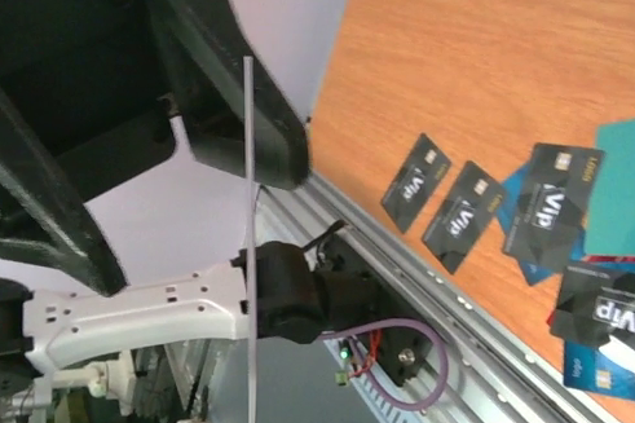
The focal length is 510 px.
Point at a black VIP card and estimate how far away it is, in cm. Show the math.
Position in the image: (559, 179)
Edges: (534, 264), (569, 146)
Span in pixels = √((569 − 534)² + (264 − 146)²) = 123 px
Actual span ≈ 8.5 cm
Distance from the camera = focal length × actual span ÷ span in pixels = 510 × 8.5 ÷ 123 = 35.2 cm
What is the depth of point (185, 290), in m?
0.45
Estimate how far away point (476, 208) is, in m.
0.42
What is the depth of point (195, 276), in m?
0.47
